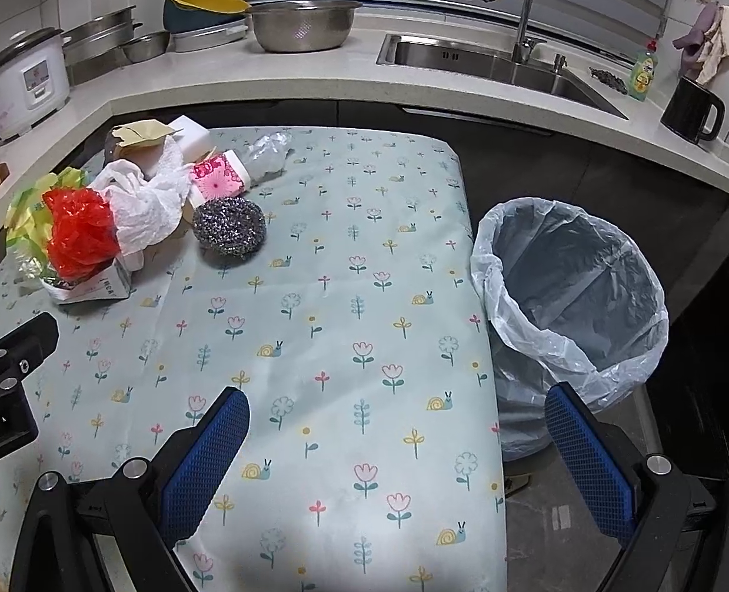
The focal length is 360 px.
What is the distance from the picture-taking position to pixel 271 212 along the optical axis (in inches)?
15.42

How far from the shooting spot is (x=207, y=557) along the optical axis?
0.175 meters

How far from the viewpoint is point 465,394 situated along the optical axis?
258 mm

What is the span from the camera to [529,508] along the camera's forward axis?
802mm

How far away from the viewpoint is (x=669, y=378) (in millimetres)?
820

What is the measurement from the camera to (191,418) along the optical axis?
9.41 inches

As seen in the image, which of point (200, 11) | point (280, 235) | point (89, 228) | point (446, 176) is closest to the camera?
point (89, 228)

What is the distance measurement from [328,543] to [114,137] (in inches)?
17.43

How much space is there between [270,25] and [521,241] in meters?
0.682

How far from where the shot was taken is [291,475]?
21.7 centimetres

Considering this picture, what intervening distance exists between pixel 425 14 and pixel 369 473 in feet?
3.870

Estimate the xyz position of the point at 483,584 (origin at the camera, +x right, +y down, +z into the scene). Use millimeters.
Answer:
(69, 184, 167)

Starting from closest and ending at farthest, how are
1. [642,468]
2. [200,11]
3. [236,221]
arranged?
[642,468] < [236,221] < [200,11]

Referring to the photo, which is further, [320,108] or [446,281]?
[320,108]

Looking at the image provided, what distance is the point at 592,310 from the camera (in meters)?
0.443

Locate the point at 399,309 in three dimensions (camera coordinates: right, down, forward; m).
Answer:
(0.030, 0.011, 0.307)

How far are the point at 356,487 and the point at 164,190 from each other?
0.320 meters

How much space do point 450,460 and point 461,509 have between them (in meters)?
0.037

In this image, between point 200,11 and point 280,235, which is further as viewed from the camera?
point 200,11

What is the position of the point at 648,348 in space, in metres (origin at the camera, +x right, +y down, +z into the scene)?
(0.301, 0.059, 0.300)

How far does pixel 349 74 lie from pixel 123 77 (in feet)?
2.112

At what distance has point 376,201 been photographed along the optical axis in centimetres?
40.8

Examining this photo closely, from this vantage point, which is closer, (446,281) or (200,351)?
(200,351)
